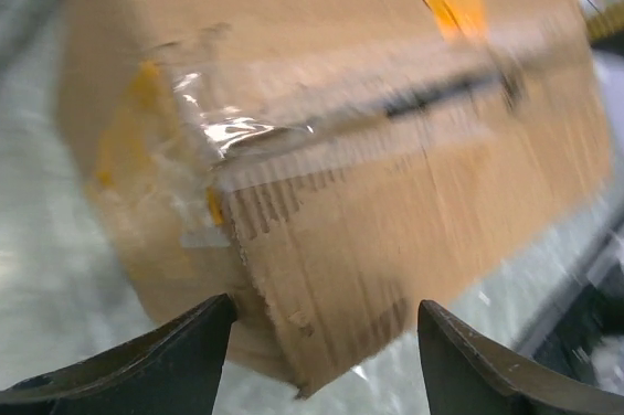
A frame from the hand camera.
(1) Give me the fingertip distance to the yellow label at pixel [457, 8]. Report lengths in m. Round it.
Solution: 0.14 m
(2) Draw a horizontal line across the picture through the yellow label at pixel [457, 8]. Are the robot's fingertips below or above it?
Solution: below
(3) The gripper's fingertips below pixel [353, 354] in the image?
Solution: no
